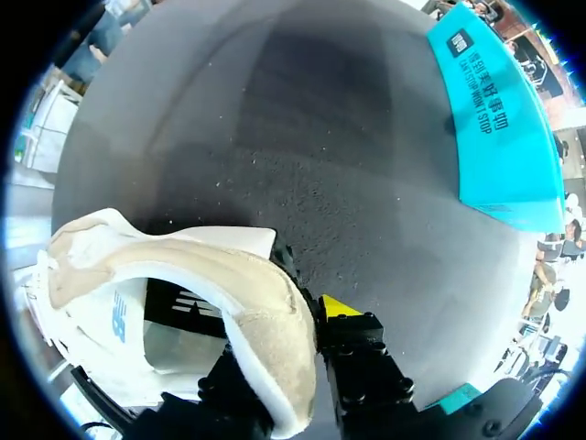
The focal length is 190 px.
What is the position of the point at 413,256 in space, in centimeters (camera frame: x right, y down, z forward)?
(10.9, 3.2, 17.4)

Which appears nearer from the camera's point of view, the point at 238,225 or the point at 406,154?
the point at 238,225

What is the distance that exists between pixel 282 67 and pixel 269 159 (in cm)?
10.8

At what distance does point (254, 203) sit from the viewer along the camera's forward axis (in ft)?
0.492

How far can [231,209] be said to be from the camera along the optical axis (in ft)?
0.484

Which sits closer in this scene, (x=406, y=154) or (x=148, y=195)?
(x=148, y=195)

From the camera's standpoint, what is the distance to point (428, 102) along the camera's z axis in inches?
6.89

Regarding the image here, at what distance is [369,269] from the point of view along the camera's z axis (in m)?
0.167

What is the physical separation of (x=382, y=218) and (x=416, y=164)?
0.241 feet

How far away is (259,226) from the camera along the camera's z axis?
0.151m

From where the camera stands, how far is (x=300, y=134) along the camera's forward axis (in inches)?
6.04

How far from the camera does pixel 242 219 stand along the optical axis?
149 millimetres

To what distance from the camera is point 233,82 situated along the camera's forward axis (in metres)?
0.142

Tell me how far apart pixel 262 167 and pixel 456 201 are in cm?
22.3

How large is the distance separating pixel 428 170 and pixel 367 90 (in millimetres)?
108

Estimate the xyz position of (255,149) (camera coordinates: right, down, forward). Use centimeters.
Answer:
(-4.3, -6.3, 14.8)

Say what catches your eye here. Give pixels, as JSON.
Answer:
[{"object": "heel collar", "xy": [265, 320]}]
